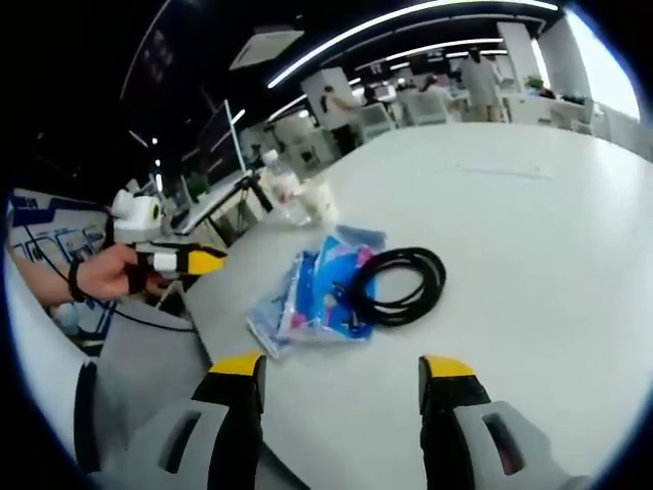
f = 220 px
1. Looking at this photo, would you say the point at (222,197) is nearer to the camera than the bottle located at (277,183)? Return a boolean.
False
2. how about the point at (364,330), is it farther than 10 centimeters from the camera
Return a boolean.
True
3. I need to know if the point at (271,401) is closer than 9 centimeters to the camera. Return a boolean.
False
4. How far is the point at (271,401) from the bottle located at (277,183)?
38.1 centimeters.
5. Can you tell if the point at (355,317) is closer to the camera than the point at (270,268)? Return a boolean.
True
6. Camera-to-point at (365,365) range?
18.2 centimeters.
7. The point at (240,243) is how far from the camera?
56.8 centimeters.
8. how far between the point at (270,268) and the point at (364,330)
23.8 centimeters.
